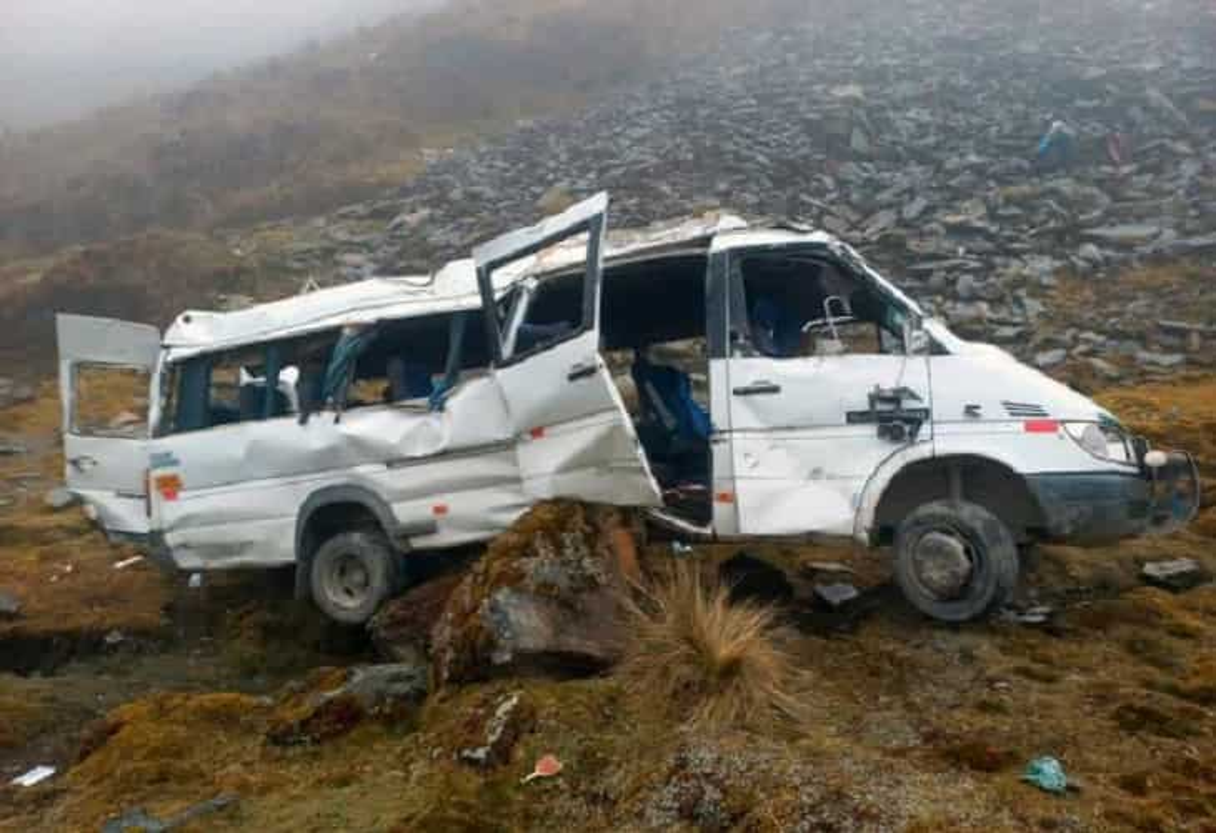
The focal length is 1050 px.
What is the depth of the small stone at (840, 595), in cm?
677.3
